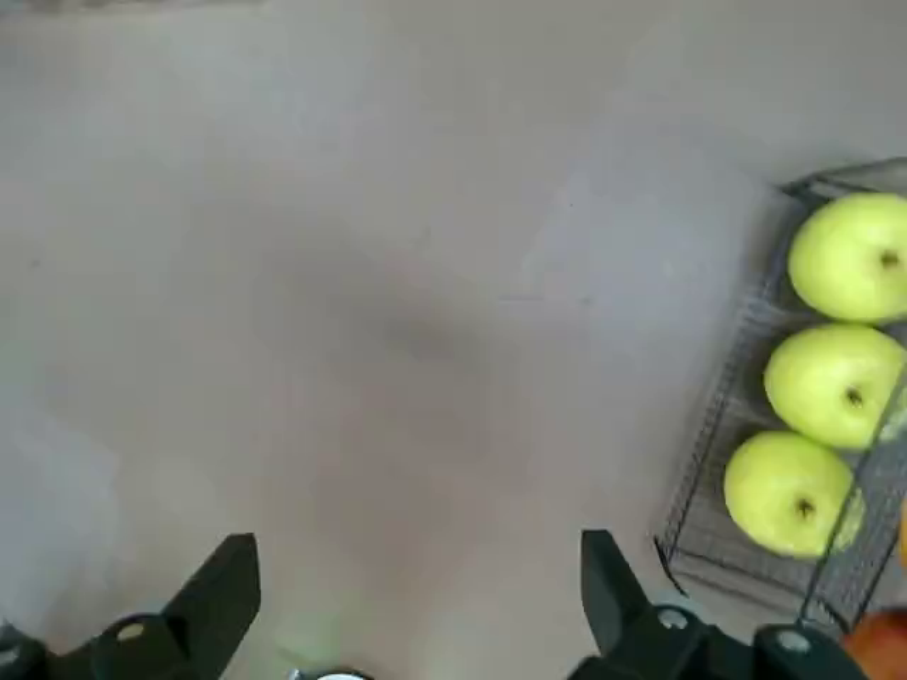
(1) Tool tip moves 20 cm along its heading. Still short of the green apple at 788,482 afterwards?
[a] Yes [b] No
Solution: a
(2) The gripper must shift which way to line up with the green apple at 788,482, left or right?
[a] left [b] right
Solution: b
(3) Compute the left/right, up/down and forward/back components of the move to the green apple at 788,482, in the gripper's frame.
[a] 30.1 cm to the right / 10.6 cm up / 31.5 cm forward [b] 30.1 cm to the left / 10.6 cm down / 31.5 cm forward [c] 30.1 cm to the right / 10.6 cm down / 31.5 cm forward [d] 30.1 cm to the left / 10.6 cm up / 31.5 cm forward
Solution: c
